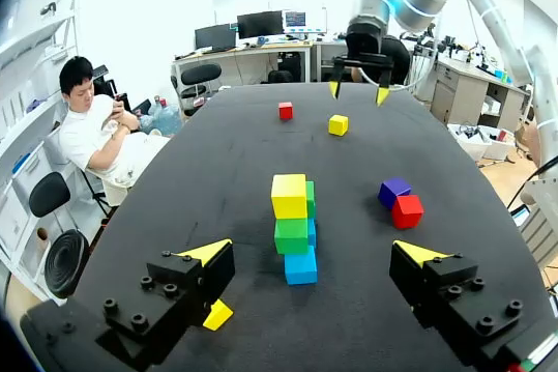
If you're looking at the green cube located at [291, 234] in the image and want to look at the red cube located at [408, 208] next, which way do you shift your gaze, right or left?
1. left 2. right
2. right
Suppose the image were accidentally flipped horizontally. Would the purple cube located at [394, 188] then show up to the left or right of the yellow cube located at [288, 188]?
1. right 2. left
2. left
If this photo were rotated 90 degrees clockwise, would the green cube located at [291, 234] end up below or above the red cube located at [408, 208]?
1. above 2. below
1. above
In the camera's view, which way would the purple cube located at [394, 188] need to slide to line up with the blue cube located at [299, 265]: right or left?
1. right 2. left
2. left
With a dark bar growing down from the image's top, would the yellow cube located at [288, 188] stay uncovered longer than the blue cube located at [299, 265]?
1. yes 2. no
2. no
